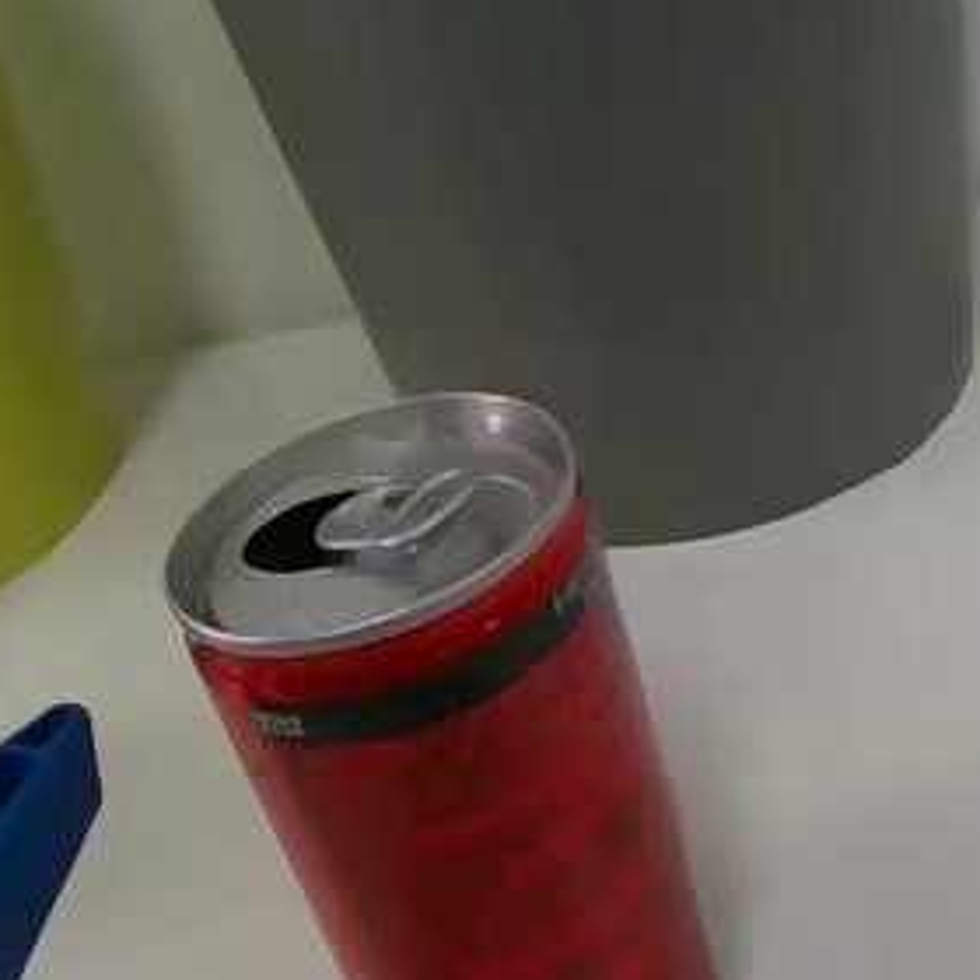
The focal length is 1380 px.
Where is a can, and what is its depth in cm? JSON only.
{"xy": [428, 666], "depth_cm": 14.7}
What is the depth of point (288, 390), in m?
0.469
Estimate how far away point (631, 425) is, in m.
0.315
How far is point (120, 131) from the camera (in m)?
0.493
